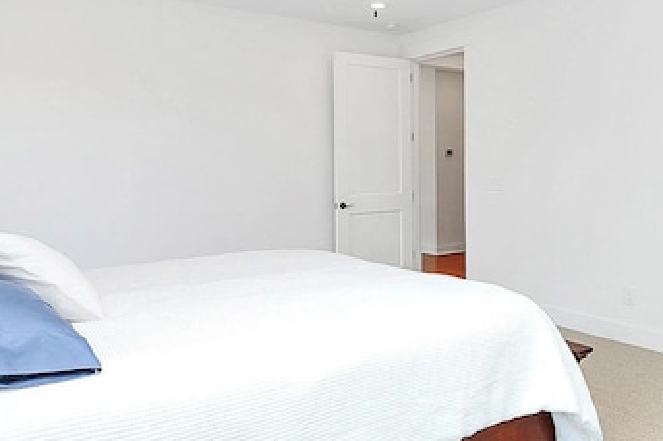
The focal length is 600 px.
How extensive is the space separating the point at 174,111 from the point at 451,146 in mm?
4131

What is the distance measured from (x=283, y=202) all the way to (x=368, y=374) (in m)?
3.56

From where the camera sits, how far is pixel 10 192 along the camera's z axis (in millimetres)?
4292

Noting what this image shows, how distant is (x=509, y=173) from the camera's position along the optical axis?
4546mm

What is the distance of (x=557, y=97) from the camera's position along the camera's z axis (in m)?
4.07

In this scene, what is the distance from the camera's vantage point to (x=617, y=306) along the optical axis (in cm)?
378

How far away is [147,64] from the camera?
181 inches

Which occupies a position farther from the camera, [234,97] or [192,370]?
[234,97]

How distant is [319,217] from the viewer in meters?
5.35

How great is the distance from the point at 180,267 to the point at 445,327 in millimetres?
1530

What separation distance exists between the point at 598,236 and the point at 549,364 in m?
2.20

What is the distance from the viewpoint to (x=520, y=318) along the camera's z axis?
202 cm

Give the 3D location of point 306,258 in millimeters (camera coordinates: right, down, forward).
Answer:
(-107, 183, 3117)

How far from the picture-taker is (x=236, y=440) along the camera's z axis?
4.96 feet

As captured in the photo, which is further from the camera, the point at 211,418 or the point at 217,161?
the point at 217,161

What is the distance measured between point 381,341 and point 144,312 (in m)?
0.83

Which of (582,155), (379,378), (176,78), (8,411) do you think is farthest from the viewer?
(176,78)

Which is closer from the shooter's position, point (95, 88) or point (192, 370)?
point (192, 370)

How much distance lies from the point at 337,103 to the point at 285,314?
11.3 ft

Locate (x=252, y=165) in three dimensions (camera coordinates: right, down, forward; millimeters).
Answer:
(-607, -457, 5021)

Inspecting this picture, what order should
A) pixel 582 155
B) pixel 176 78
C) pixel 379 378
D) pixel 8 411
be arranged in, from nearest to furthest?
pixel 8 411 < pixel 379 378 < pixel 582 155 < pixel 176 78

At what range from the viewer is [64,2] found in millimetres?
4314

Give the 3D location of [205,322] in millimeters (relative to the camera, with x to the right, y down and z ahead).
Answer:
(-360, 298, 1937)
